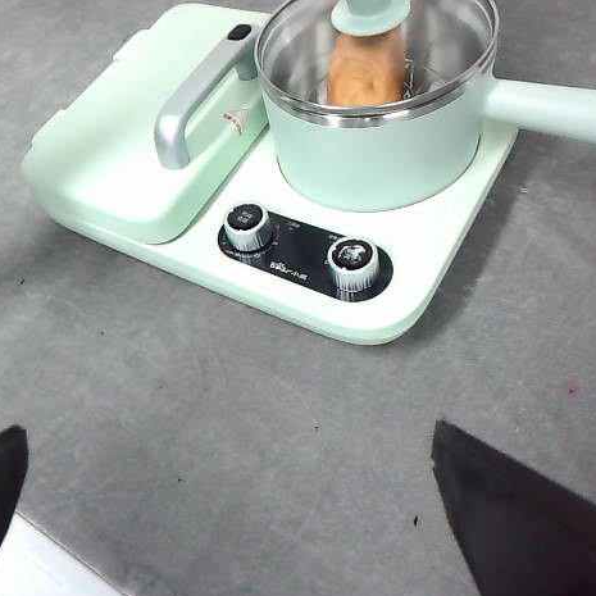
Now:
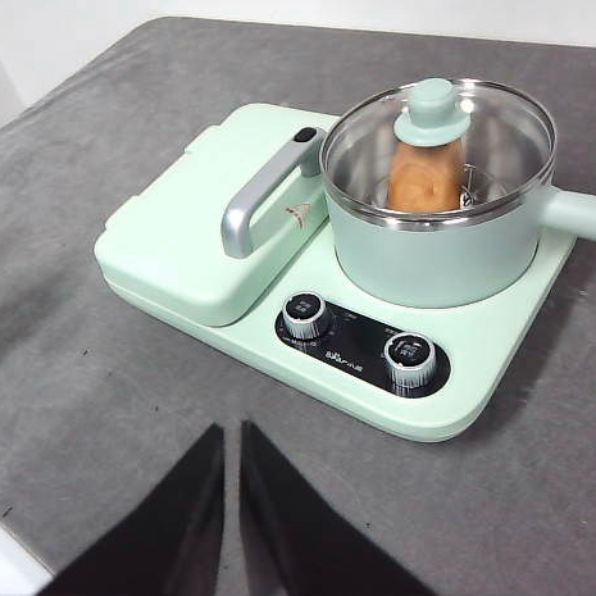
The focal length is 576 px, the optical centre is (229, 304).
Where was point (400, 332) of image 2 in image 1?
[343, 237]
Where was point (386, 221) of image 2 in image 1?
[326, 118]
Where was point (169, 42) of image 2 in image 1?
out of view
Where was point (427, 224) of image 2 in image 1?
[368, 120]
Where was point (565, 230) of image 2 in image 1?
[506, 120]
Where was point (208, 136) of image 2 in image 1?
[137, 41]
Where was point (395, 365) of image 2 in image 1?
[339, 271]
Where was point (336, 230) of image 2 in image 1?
[276, 134]
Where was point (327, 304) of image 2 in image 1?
[269, 214]
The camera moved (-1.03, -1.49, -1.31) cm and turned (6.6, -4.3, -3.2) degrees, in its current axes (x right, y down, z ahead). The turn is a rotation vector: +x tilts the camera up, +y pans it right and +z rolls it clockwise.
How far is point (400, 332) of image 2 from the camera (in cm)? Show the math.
Match in image 1: (343, 237)
Lens distortion: small
With the camera's turn undone = (343, 237) rotated by (-6.6, 4.3, 3.2) degrees = (390, 311)
Shift in y = 311 − 332 = -21 px
Pixels from centre = 311 − 304 = 7 px
Depth = (focal length × move down − pixels from centre × move ahead) ÷ shift = (576 × (-1.49) − 7 × (-1.31)) ÷ (-21) = (-858.24 − (-9.17)) ÷ (-21) = -849.07 ÷ (-21) = 40.4 cm
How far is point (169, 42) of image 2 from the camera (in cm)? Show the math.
Match in image 1: out of view, so can't triangulate
Depth by eye ≈ 96.7 cm
